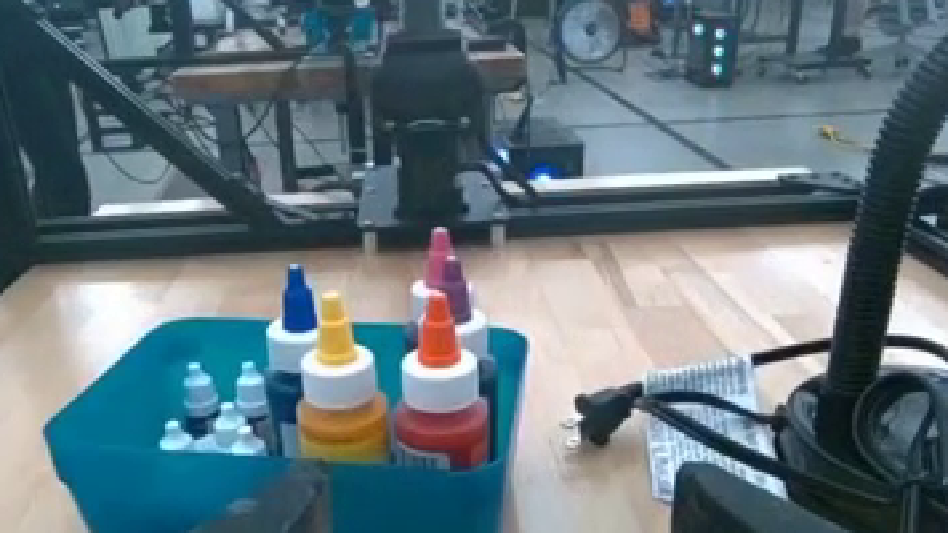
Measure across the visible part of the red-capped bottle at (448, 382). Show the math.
Real size ≈ 2.5 cm
Endpoints: (403, 382), (477, 382)
Size in pixels = 477 - 403 = 74 px
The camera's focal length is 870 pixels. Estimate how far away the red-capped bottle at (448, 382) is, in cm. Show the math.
Distance = focal length · real size / size in pixels = 870 · 2.5 / 74 = 29.4 cm
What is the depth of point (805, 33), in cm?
402.9
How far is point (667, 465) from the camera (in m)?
0.408
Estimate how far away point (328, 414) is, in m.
0.302
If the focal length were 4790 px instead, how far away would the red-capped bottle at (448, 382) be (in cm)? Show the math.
Distance = focal length · real size / size in pixels = 4790 · 2.5 / 74 = 161.8 cm
